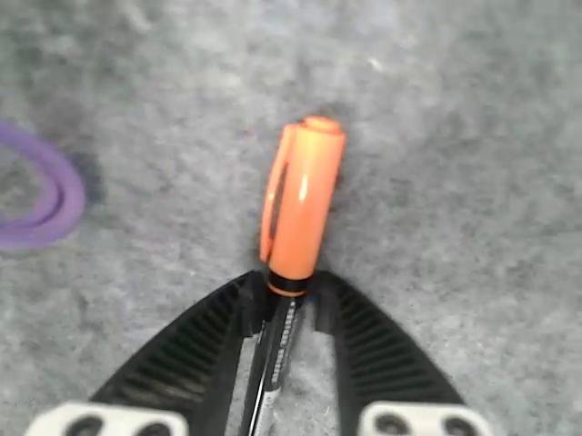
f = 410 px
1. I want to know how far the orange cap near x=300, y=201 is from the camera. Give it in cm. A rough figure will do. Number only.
12
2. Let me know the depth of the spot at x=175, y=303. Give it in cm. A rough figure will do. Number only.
14
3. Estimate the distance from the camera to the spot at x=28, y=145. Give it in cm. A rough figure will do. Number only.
12
